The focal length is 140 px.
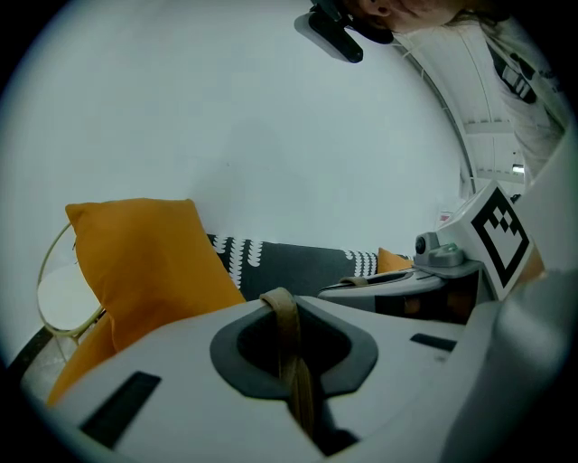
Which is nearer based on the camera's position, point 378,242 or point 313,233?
point 313,233

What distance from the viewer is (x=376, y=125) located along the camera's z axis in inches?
24.42

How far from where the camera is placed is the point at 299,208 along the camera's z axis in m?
0.59

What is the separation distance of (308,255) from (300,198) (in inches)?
9.87

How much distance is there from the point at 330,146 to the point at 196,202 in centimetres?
63.5

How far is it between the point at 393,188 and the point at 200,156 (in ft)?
3.49

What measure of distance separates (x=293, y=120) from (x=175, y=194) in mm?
577

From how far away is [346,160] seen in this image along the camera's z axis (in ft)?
2.01

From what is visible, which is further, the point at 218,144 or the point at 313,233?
the point at 313,233

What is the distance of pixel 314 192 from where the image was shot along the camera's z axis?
1.961 ft

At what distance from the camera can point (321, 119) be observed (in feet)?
1.76

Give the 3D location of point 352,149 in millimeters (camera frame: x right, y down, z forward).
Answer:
(326, -421, 612)

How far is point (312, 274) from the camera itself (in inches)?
22.88

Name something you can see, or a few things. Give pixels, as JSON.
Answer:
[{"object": "flat olive-brown strap", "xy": [287, 325]}]

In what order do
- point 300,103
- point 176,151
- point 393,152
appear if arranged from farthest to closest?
point 393,152 > point 300,103 > point 176,151

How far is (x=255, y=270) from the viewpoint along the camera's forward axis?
494 millimetres

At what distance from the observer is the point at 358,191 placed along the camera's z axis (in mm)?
665

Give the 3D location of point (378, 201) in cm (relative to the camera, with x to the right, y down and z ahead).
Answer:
(53.2, -17.7, 72.4)
